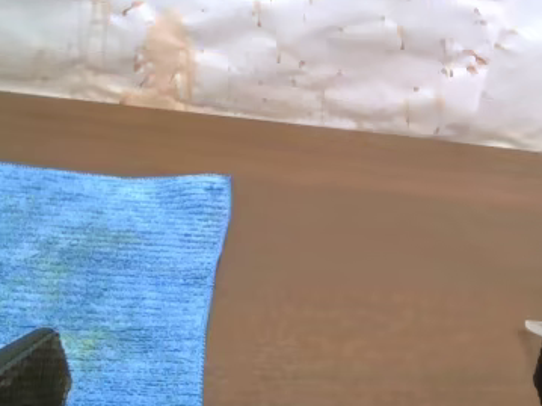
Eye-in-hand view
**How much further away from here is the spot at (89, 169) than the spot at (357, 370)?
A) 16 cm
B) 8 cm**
A)

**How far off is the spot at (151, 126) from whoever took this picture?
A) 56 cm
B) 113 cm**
A)

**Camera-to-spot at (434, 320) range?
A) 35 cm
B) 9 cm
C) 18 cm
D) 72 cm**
A)

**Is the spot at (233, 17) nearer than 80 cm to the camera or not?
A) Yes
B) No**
A)

